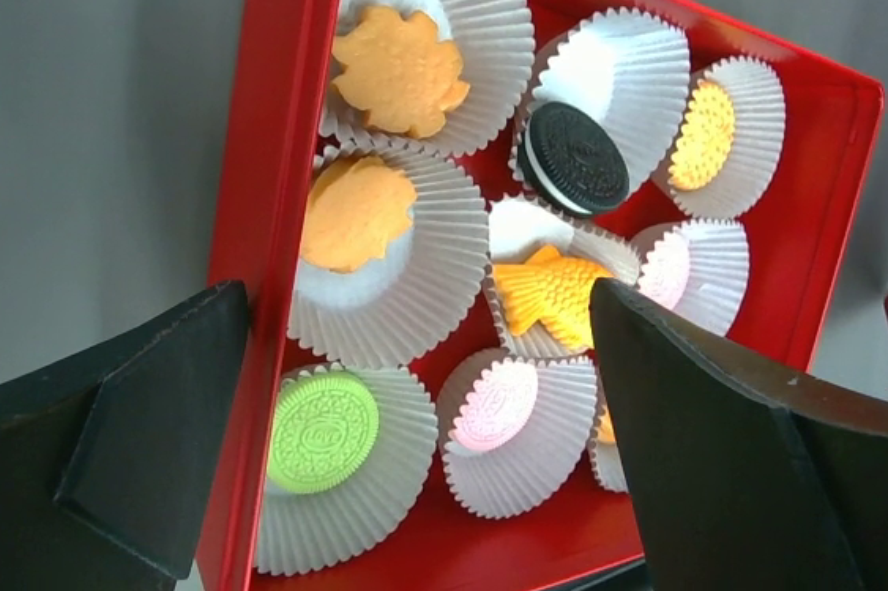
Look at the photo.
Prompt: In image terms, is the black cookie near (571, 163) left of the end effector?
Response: No.

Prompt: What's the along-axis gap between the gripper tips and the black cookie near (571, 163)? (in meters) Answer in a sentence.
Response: Depth-wise, along the approach, the black cookie near (571, 163) lies in front of the fingers by 0.075 m.

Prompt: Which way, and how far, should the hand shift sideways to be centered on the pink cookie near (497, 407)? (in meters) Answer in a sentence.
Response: Seen from the wrist camera, the pink cookie near (497, 407) is offset from the fingertips by 0.033 m right.

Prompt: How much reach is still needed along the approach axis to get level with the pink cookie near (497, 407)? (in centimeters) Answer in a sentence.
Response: The along-axis distance from the fingertips to the pink cookie near (497, 407) works out to 2.1 cm.

